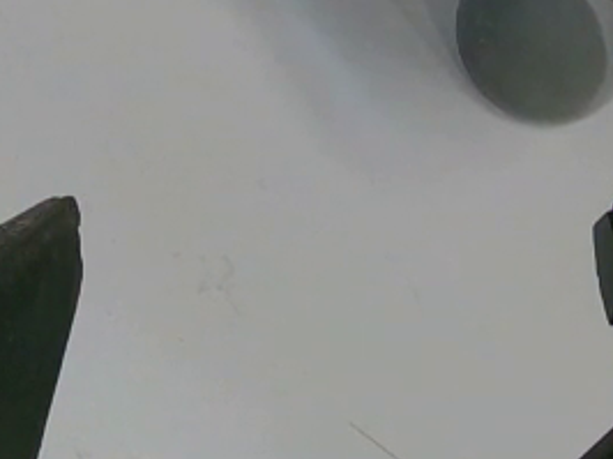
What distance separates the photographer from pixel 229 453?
1.221 ft

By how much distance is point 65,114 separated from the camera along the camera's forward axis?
1.237ft

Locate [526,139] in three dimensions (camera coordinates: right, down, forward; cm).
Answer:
(10.6, -4.3, 42.6)

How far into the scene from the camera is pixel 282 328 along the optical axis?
385 millimetres

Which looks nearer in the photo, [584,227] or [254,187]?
[254,187]

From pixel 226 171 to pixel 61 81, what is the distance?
0.079 meters

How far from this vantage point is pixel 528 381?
1.336 ft

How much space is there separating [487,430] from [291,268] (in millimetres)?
110

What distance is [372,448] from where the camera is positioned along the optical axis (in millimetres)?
386

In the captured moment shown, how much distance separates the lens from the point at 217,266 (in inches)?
15.05

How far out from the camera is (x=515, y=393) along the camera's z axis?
0.405 m

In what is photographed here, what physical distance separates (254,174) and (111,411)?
0.111m

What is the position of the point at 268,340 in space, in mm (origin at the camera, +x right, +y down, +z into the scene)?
(-15, 45, 382)

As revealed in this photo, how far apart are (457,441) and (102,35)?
0.757 feet

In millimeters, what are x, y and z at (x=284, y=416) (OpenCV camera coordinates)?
(-8, 74, 379)

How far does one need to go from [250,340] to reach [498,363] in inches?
4.40

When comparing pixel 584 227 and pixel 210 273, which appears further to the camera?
pixel 584 227

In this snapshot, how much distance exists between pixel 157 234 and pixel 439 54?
0.516ft

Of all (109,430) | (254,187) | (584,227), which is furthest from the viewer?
(584,227)

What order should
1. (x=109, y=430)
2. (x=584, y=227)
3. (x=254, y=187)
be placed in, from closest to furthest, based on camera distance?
(x=109, y=430) → (x=254, y=187) → (x=584, y=227)

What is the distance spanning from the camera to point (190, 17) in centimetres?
39.6

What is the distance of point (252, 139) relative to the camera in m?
0.394

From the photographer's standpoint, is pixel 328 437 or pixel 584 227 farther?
pixel 584 227
